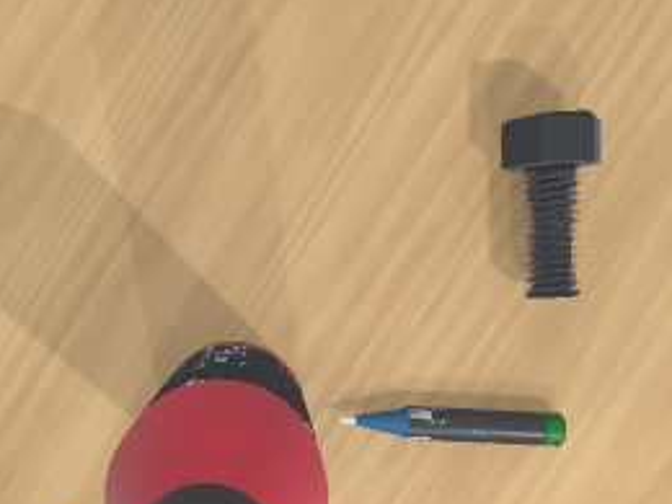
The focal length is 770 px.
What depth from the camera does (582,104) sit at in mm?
307

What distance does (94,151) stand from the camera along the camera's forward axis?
0.29m

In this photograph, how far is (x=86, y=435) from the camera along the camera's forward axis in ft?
0.94

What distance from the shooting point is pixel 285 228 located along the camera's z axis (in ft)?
0.97

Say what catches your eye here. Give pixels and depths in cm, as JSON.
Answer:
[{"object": "marker", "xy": [466, 425], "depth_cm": 28.8}]
